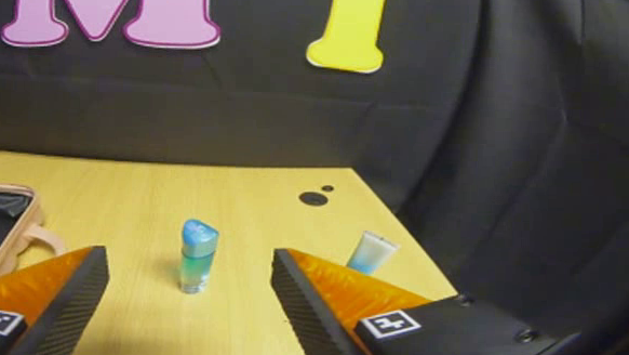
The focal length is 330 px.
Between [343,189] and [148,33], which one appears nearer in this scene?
[148,33]

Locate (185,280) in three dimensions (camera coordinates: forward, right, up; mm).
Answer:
(335, -136, -137)

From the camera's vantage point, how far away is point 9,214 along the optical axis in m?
0.321

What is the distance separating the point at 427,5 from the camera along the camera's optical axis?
57.0cm

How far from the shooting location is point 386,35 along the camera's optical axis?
57.9cm

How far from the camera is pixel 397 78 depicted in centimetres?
65.6

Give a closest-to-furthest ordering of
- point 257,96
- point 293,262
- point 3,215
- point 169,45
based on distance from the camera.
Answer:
1. point 293,262
2. point 3,215
3. point 169,45
4. point 257,96

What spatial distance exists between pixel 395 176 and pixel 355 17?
18.81 inches

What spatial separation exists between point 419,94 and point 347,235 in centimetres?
40.4

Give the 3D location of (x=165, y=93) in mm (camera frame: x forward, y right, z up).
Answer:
(506, -251, 165)

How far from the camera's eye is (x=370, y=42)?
1.894ft

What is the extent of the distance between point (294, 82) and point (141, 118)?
0.966 feet

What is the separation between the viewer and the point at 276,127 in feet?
2.083

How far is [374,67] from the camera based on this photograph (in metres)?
0.618

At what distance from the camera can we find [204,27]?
0.449m

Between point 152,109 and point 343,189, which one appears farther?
point 343,189

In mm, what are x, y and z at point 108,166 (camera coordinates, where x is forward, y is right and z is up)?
(551, -399, 20)

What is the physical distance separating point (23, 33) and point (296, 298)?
0.584 metres

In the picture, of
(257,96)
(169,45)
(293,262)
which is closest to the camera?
(293,262)

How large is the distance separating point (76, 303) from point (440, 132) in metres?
0.869

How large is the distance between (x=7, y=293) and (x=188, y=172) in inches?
22.21

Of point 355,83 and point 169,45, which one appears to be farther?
point 355,83

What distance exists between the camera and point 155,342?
0.884 ft
